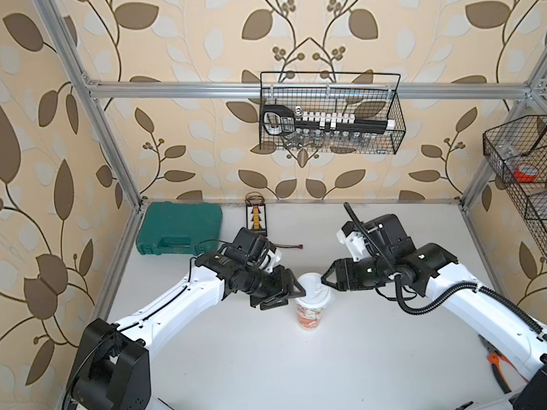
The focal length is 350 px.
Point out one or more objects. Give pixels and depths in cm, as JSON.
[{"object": "white black connector strip", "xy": [314, 118], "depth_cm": 83.1}, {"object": "red item in basket", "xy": [522, 176], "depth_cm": 83.4}, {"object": "black handled scissors", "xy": [282, 111], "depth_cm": 81.8}]
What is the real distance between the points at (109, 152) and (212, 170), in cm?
31.8
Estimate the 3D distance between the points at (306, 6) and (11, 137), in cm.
70.5
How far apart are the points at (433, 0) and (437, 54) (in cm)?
12.8
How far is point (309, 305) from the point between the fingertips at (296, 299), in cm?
3.5
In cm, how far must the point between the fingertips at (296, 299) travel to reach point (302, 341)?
17.1
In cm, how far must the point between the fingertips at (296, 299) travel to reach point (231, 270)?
25.7
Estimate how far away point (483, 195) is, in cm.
121.2
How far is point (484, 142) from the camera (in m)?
0.885
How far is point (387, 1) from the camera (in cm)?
79.2
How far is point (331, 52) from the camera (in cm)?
88.0
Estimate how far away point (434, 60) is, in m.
0.894
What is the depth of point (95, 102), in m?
0.970
